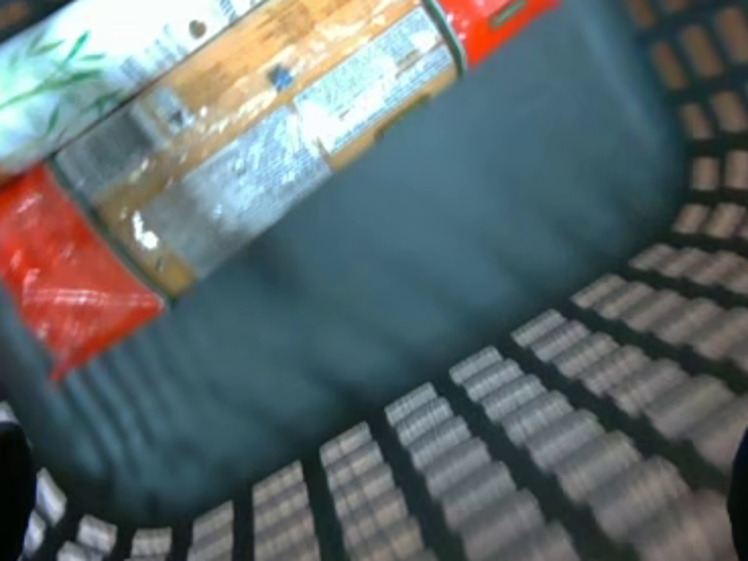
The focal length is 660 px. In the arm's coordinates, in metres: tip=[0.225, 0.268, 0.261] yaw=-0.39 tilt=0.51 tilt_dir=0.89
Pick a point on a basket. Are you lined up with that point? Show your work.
Basket: at (667, 246)
Spot straight below the gripper: (292, 308)
Gap right in the picture: about 0.187 m
Gap up in the picture: about 0.032 m
Picture right, in the arm's axes = (cos(yaw), sin(yaw)) = (cos(-0.39), sin(-0.39)) = (0.925, -0.380)
Picture up, in the arm's axes = (-sin(yaw), cos(yaw)) = (0.380, 0.925)
Move = gap right * picture right + gap up * picture up = 0.187 * (0.925, -0.380) + 0.032 * (0.380, 0.925) = (0.185, -0.041) m
Goal = tip + move = (0.225, 0.268) + (0.185, -0.041) = (0.410, 0.227) m
Distance to move = sqrt(0.185^2 + (-0.041)^2) = 0.189 m
Lined up (within 0.02 m)? 0.189 >= 0.02, so no
